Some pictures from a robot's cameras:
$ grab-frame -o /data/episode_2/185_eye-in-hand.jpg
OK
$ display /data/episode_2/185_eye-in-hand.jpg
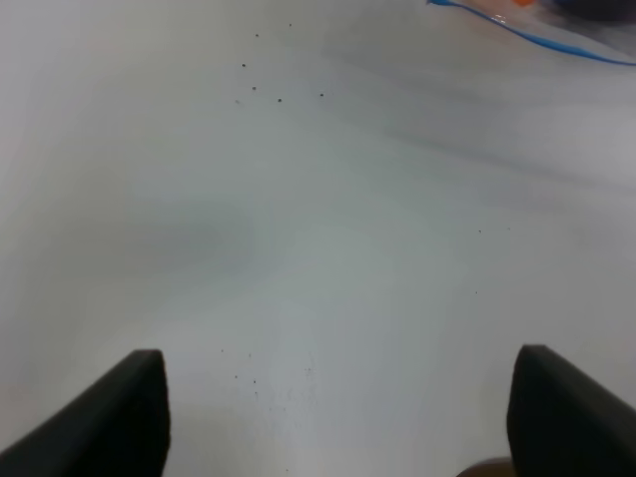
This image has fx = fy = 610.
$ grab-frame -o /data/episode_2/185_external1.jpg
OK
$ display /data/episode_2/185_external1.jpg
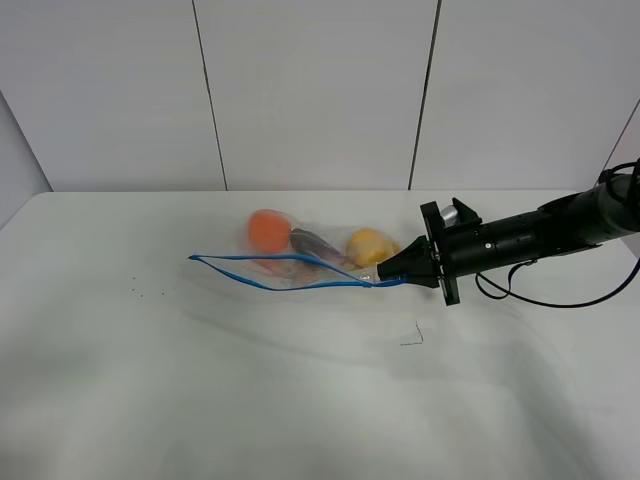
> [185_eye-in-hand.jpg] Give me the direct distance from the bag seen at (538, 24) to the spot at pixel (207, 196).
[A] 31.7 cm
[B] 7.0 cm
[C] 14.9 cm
A
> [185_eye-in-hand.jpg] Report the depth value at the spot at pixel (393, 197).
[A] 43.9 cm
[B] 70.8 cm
A
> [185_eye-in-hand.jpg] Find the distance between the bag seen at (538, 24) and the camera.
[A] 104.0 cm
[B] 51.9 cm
B
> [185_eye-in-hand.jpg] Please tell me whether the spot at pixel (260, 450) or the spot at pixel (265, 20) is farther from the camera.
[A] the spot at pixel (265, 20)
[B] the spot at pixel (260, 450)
A
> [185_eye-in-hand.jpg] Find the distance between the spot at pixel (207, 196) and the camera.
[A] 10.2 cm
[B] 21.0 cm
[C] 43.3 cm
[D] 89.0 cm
C
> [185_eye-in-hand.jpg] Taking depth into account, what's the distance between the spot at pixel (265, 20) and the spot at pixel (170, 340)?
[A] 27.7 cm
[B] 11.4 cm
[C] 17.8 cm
A
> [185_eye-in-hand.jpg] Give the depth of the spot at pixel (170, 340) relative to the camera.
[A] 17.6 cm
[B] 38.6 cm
B
